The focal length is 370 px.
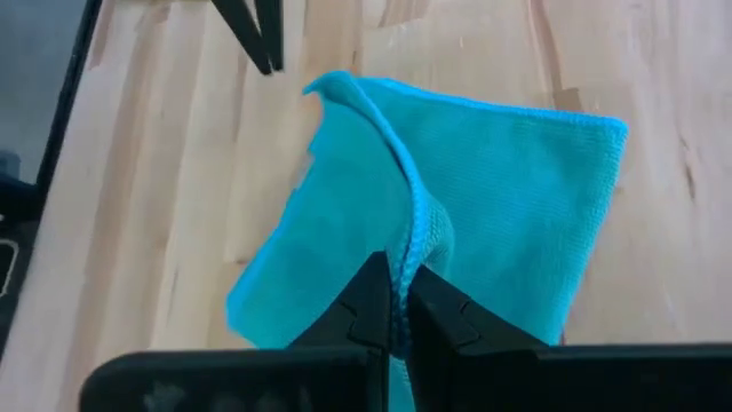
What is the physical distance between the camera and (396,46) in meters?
0.219

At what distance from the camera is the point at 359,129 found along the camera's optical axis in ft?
0.659

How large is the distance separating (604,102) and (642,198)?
0.047 meters

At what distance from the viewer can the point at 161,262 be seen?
23.6cm

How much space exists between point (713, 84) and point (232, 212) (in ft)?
0.804

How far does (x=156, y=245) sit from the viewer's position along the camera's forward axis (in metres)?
0.242

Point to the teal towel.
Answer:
[407, 243]

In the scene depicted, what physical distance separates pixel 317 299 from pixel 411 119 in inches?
4.10

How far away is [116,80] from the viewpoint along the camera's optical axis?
0.313 meters

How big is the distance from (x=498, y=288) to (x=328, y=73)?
156 millimetres

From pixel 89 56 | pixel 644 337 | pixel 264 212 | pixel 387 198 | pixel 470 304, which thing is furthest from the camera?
pixel 89 56

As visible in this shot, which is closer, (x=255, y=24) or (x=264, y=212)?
(x=255, y=24)

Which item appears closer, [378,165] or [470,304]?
[470,304]

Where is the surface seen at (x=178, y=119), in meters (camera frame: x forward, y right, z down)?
(0.270, -0.135, -0.062)

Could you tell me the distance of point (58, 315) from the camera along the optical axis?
256 millimetres

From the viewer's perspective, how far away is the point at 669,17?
0.556 ft

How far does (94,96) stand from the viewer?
12.48 inches

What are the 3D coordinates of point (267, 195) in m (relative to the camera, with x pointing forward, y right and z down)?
(0.222, -0.058, -0.005)
